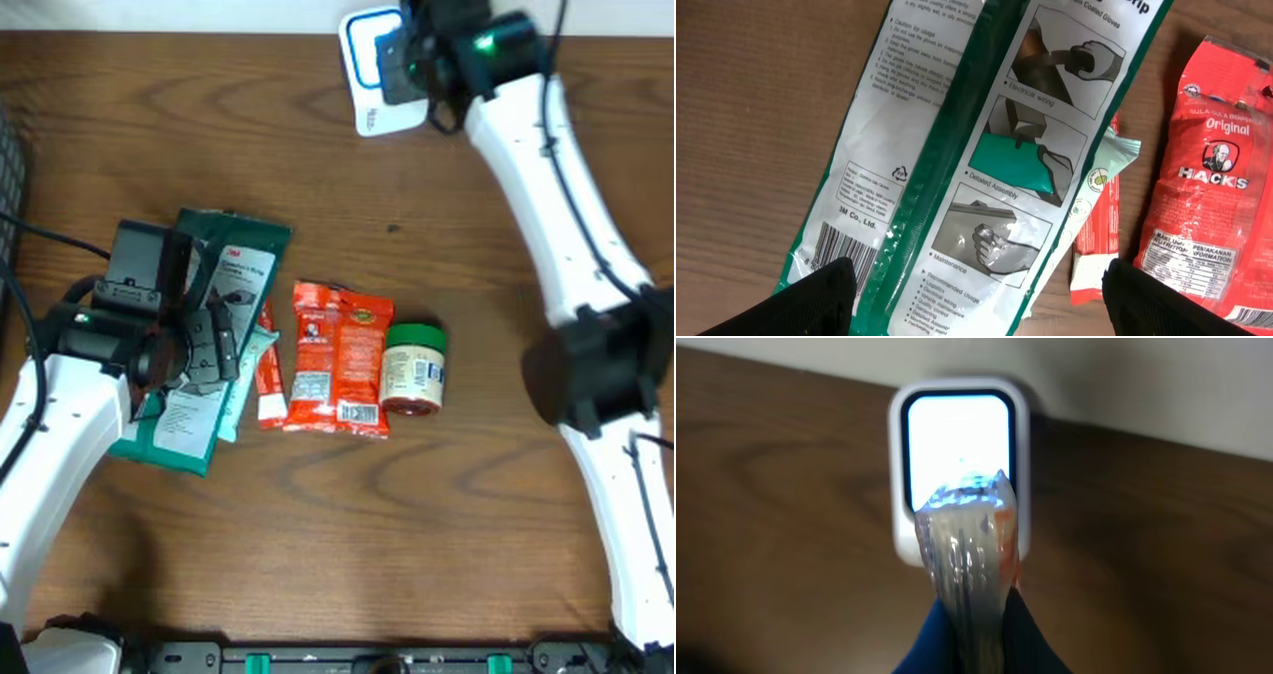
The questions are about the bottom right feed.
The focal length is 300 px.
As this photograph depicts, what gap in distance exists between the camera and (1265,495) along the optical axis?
27.3 centimetres

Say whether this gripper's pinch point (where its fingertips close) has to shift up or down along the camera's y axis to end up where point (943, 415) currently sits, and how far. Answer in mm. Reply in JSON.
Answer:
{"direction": "up", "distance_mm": 92}

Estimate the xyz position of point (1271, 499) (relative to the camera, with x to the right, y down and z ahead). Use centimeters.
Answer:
(27.2, -0.5, 27.2)

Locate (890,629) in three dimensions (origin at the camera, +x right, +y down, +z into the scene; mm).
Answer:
(-67, 102, 246)

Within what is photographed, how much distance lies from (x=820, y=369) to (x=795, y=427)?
0.06 metres

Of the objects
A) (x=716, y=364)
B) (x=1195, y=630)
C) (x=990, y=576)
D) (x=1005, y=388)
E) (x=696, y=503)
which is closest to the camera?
(x=990, y=576)

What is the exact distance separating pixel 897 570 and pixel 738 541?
14.2cm

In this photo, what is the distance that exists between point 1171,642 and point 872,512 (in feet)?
0.89

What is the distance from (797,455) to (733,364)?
12.2 centimetres

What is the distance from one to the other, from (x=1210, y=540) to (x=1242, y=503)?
0.160 feet

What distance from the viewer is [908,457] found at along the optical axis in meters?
0.20

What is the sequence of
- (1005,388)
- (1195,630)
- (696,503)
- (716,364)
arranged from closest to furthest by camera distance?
(1005,388) < (1195,630) < (696,503) < (716,364)

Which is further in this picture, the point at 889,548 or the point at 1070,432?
the point at 1070,432

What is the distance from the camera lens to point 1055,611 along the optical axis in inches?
9.80

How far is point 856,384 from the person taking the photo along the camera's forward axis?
0.962 feet

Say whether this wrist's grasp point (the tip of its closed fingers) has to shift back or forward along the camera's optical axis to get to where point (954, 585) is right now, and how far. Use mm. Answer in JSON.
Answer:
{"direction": "back", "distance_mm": 22}

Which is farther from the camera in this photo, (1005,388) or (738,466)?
(738,466)

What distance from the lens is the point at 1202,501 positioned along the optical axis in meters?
0.27

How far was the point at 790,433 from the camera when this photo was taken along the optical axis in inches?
11.11

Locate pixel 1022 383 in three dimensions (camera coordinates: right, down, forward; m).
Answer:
(0.047, -0.112, 0.279)

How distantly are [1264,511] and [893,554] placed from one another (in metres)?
0.33

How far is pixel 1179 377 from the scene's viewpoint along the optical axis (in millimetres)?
259

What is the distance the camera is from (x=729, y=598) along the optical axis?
250 mm

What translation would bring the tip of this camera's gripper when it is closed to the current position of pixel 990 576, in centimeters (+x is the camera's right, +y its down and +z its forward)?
(0.5, -1.8, -2.1)

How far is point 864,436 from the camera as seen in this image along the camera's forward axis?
28.2cm

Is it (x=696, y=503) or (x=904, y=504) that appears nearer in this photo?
(x=904, y=504)

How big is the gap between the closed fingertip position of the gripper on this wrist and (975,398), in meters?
0.14
